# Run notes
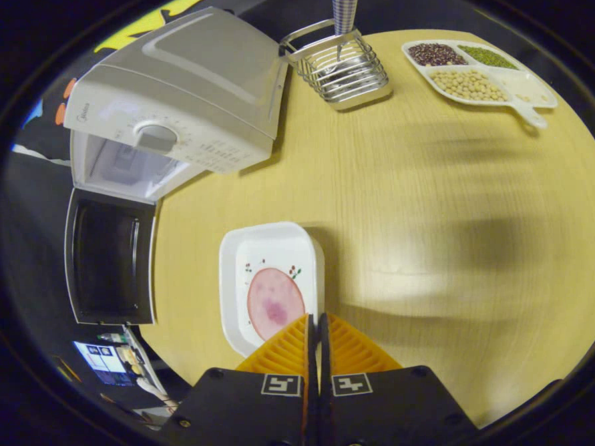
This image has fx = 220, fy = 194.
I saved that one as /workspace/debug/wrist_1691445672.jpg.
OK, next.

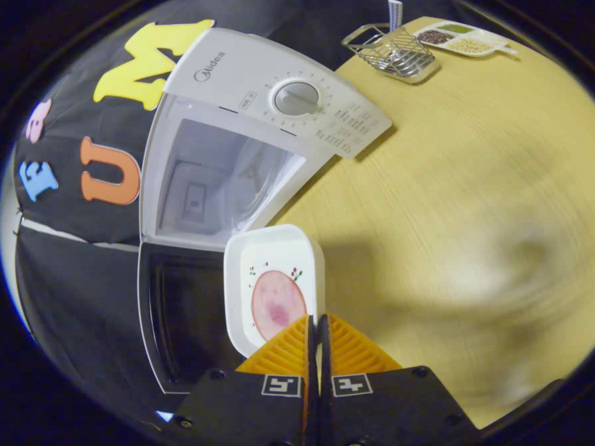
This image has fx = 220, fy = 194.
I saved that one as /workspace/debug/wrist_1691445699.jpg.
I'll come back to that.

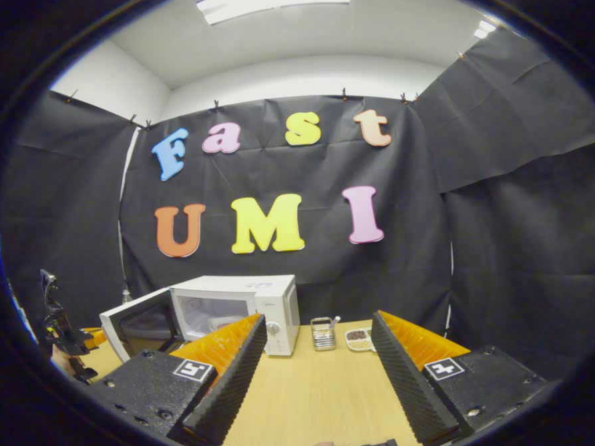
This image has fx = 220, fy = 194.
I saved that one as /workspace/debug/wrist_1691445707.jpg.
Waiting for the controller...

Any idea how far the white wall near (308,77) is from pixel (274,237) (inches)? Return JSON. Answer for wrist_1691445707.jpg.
{"answer_in": 48.9}
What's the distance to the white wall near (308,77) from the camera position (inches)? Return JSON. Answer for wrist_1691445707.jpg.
{"answer_in": 45.6}
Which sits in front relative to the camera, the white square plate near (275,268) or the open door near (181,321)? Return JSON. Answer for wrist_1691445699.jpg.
{"answer": "white square plate"}
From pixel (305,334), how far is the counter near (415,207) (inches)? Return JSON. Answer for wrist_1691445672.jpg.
{"answer_in": 5.1}
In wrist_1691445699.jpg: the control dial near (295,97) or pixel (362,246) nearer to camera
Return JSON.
{"answer": "control dial near (295,97)"}
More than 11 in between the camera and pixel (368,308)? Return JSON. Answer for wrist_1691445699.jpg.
{"answer": false}
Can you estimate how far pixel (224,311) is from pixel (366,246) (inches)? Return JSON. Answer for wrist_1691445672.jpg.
{"answer_in": 6.6}
